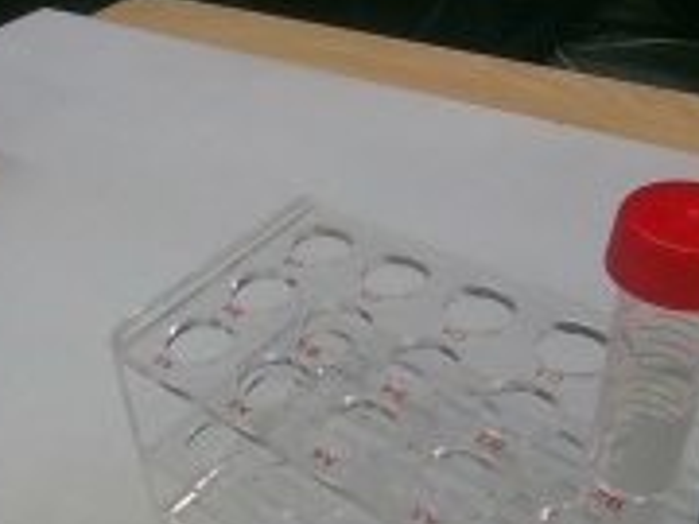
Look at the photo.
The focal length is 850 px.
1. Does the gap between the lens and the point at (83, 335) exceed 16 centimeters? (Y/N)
Y.
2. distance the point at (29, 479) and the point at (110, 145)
Roughly 23 centimeters.
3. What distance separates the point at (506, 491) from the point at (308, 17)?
Roughly 162 centimeters.
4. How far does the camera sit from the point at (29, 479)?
Roughly 26 centimeters.
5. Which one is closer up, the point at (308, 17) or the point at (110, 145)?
The point at (110, 145).
